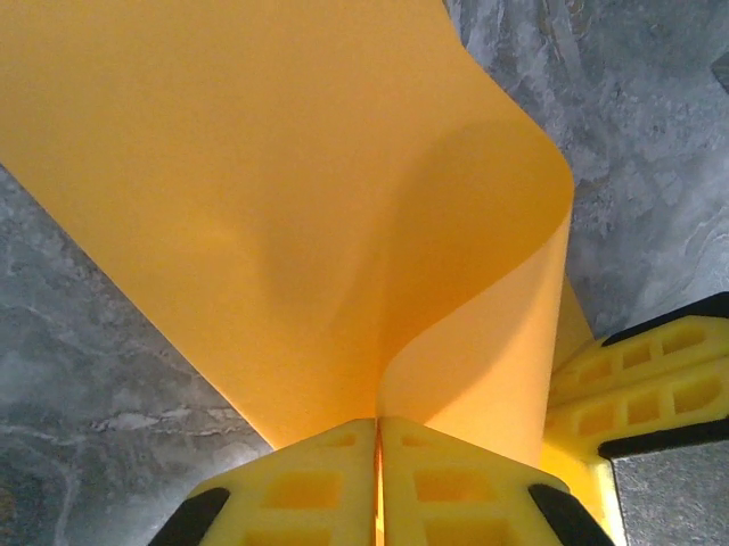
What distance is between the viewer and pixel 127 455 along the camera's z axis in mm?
91

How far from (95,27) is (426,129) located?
70 mm

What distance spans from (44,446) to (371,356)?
0.068m

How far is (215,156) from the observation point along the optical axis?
8.9 centimetres

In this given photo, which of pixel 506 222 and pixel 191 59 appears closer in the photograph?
pixel 191 59

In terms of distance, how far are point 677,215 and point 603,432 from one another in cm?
10.0

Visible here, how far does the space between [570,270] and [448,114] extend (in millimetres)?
66

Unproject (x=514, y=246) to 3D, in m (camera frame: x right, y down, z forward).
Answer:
(0.037, -0.007, 0.116)

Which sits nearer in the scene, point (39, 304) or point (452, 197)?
point (39, 304)

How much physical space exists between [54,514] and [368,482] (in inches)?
2.64

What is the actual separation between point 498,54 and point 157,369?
114 millimetres

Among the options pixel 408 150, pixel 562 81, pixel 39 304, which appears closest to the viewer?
pixel 39 304

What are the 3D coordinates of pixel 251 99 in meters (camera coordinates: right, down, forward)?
(-0.024, -0.036, 0.091)

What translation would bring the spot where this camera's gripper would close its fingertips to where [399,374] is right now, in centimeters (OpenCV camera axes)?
(0.5, -1.2, 0.9)

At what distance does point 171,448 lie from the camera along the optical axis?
94 millimetres

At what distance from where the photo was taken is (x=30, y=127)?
0.076 m

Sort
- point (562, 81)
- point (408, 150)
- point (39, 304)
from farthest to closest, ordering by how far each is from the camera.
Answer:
point (562, 81)
point (408, 150)
point (39, 304)

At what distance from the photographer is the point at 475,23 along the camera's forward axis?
0.375 feet

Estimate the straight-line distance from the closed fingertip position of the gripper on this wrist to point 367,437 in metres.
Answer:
0.015

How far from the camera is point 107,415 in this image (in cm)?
8.8

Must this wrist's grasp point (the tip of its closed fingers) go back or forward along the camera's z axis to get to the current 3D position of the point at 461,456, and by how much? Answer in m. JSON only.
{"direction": "back", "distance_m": 0.021}

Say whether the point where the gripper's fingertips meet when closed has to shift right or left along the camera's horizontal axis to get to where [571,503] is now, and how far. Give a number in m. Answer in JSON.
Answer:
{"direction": "right", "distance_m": 0.025}

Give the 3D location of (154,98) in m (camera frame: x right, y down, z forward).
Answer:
(-0.041, -0.033, 0.084)

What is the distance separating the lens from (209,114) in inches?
3.46

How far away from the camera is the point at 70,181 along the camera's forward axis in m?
0.080

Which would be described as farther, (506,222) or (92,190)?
(506,222)

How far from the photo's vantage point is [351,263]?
104mm
